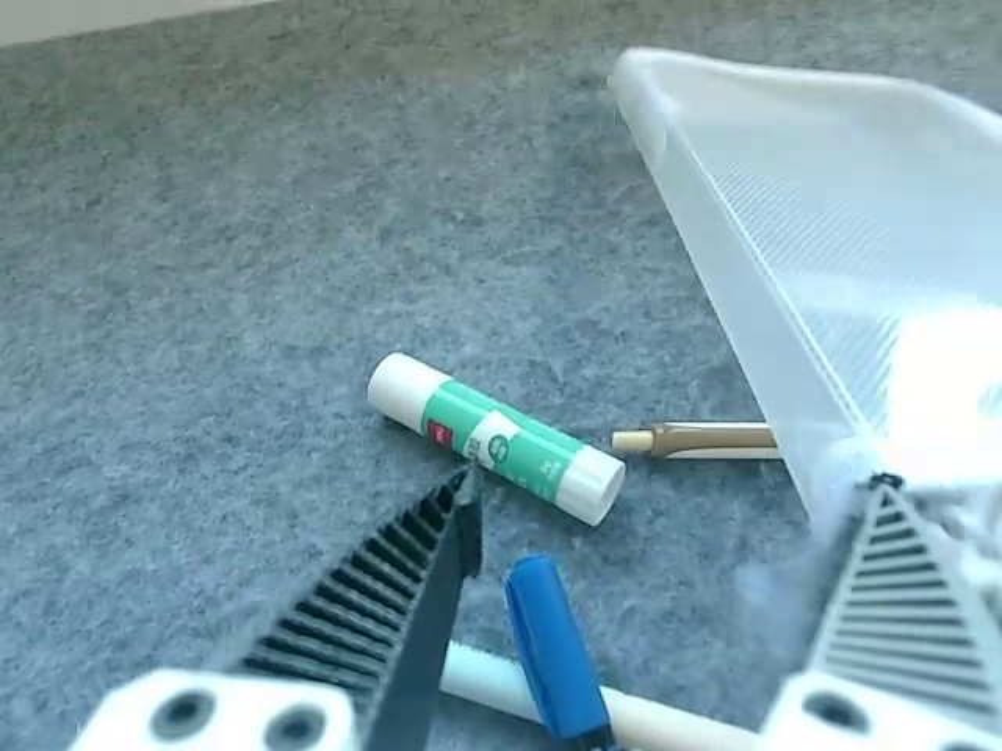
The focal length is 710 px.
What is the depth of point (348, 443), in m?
0.23
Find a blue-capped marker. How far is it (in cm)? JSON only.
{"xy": [548, 642], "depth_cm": 16.7}
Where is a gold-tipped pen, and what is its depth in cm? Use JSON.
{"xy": [697, 443], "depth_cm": 20.9}
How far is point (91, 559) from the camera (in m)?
0.21
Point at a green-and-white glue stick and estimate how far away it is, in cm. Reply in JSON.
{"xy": [493, 440], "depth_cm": 20.7}
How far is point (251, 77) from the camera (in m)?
0.36
